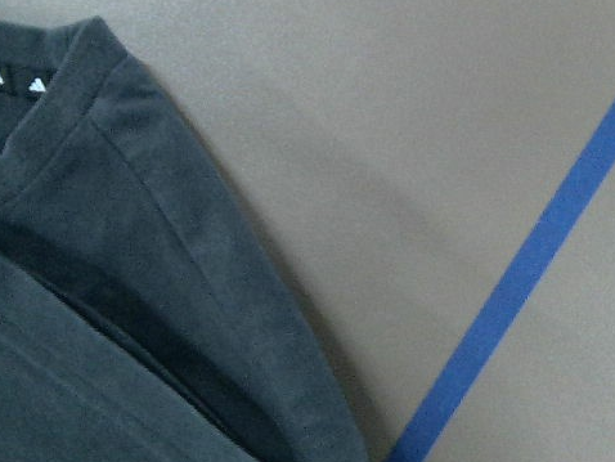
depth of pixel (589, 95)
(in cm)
18.6 centimeters

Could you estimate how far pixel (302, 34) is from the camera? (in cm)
19.3 centimeters

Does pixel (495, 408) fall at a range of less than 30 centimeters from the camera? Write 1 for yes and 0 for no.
1

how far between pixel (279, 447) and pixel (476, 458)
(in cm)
6.1 centimeters

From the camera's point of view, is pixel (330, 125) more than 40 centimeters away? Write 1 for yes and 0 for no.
0

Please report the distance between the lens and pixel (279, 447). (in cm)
18.2 centimeters

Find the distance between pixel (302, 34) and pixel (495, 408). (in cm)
13.3 centimeters

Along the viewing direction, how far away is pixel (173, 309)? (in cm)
18.9 centimeters

